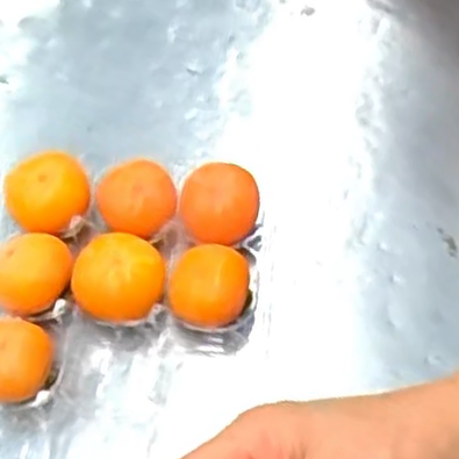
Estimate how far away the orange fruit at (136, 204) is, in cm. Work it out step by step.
Endpoints: (95, 199), (177, 199)
Physical size ≈ 5.1 cm
Apparent size = 177 - 95 = 82 px
Focal length ≈ 850 px
Depth = focal length × physical size / apparent size = 850 × 5.1 / 82 = 52.9 cm
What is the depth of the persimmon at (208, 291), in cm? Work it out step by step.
Endpoints: (207, 244), (207, 329)
Physical size ≈ 5.0 cm
Apparent size = 329 - 244 = 85 px
Depth = focal length × physical size / apparent size = 850 × 5.0 / 85 = 50.0 cm
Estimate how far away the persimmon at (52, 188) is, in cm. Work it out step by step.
Endpoints: (3, 193), (91, 193)
Physical size ≈ 5.5 cm
Apparent size = 91 - 3 = 88 px
Depth = focal length × physical size / apparent size = 850 × 5.5 / 88 = 53.1 cm
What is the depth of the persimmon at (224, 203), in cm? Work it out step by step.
Endpoints: (219, 161), (220, 244)
Physical size ≈ 5.1 cm
Apparent size = √((220 - 219)² + (244 - 161)²) = 83 px
Depth = focal length × physical size / apparent size = 850 × 5.1 / 83 = 52.2 cm
